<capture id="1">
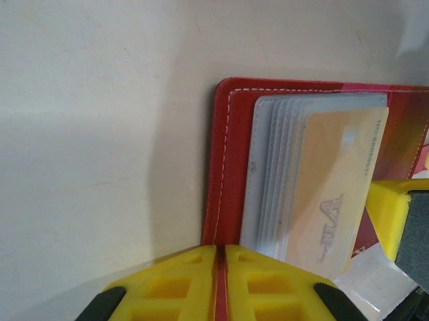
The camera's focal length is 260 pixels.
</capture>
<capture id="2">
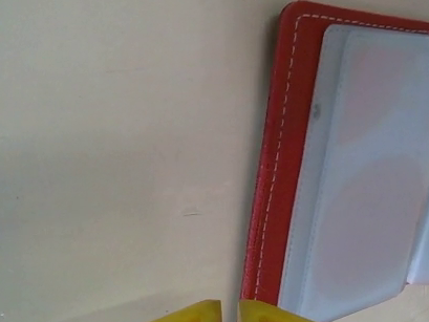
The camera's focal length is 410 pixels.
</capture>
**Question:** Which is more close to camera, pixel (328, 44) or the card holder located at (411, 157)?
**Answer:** pixel (328, 44)

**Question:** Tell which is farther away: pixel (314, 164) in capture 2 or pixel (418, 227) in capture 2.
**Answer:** pixel (418, 227) in capture 2

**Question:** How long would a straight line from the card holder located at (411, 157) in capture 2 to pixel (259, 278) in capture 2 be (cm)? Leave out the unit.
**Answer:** 6.4

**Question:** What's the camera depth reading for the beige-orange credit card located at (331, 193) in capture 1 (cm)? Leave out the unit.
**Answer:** 10.4

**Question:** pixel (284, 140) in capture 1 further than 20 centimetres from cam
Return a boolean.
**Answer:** False

